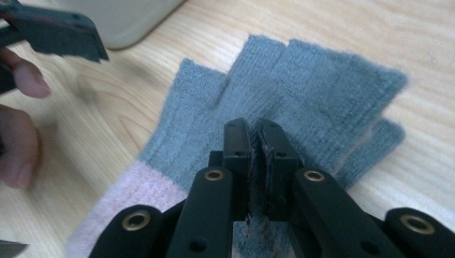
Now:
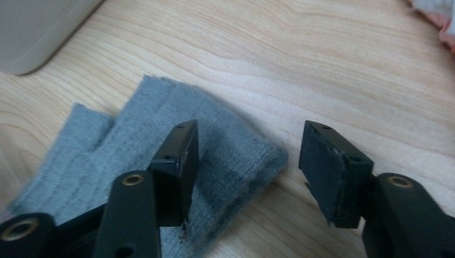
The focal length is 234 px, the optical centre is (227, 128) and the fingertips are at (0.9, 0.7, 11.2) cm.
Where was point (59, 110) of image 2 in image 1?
[157, 84]
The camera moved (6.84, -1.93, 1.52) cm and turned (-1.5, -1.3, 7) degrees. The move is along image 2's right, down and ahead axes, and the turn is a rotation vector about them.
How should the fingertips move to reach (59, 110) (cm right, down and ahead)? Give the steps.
Match in image 1: (157, 84)
Lens distortion: small
Without the rotation = (157, 84) rotated by (1.5, 1.3, -7) degrees = (157, 87)
Parallax in x = 157 - 59 = 98 px
Pixels from centre = 157 - 227 = -70 px
Depth = (focal length · move right - pixels from centre · move ahead) / parallax = (234 · 6.84 - (-70) · 1.52) / 98 = (1600.56 - (-106.4)) / 98 = 1706.96 / 98 = 17.4 cm
Right of the camera = (x - centre x) · depth / focal length = (59 - 227) · 17.4 / 234 = -12.5 cm
Down from the camera = (y - centre y) · depth / focal length = (110 - 128) · 17.4 / 234 = -1.3 cm
From the fingertips = (right, down, depth) - fingertips = (-12.5, -1.3, 17.4) - (0.9, 0.7, 11.2) = (-13.4, -2.0, 6.2) cm
If I closed now, would that point be between the fingertips? no
